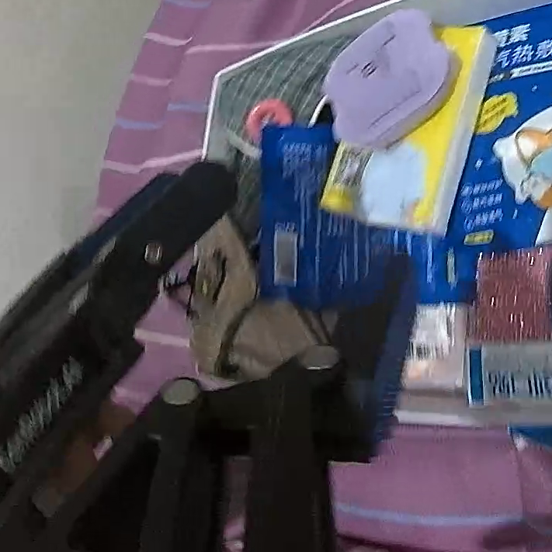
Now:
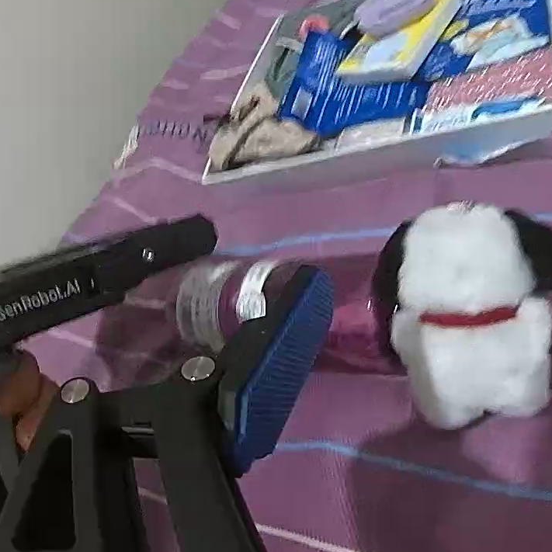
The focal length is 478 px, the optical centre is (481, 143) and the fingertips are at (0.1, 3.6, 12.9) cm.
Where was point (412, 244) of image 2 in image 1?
out of view
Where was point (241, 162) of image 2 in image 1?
[237, 370]
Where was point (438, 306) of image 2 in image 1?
out of view
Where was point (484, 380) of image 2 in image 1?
out of view
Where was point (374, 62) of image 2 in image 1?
[378, 209]
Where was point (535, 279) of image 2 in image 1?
out of view
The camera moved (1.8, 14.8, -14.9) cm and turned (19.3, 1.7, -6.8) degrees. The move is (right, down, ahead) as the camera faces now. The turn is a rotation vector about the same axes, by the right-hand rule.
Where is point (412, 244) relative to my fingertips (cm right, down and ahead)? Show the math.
Match in image 1: out of view, so can't triangulate
Depth by eye ≈ 16.9 cm
Right of the camera = (x − centre x) × depth ÷ focal length = (412 − 481) × 16.9 ÷ 478 = -2.4 cm
Down from the camera = (y − centre y) × depth ÷ focal length = (244 − 143) × 16.9 ÷ 478 = 3.6 cm
From the fingertips = (right, down, depth) − fingertips = (-2.4, 3.6, 16.9) − (0.1, 3.6, 12.9) = (-2.5, 0.0, 4.0) cm
If I closed now, would that point be between the fingertips? no
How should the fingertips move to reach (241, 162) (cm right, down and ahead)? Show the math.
Match in image 1: (237, 370)
Lens distortion: too large to triangulate
Depth by eye ≈ 30.3 cm
Right of the camera ≈ -16.8 cm
Down from the camera ≈ 1.3 cm
From the fingertips = (right, down, depth) − fingertips = (-16.8, 1.3, 30.3) − (0.1, 3.6, 12.9) = (-16.9, -2.3, 17.4) cm
If I closed now, would that point be between the fingertips? no
